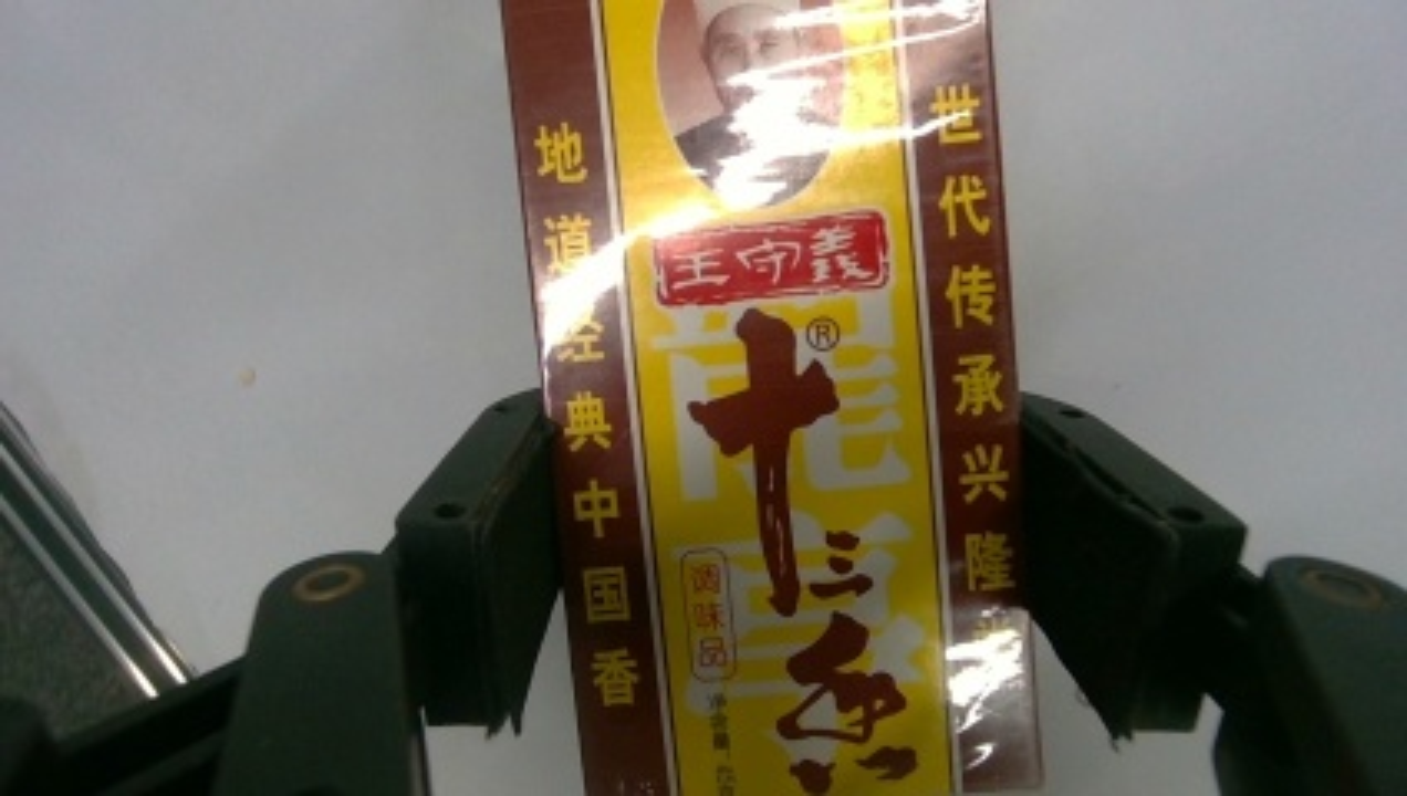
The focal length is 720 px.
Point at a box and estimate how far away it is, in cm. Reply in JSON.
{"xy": [758, 164], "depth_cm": 7.6}
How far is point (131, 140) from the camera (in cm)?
11.6
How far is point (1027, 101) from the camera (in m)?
0.104
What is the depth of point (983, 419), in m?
0.078
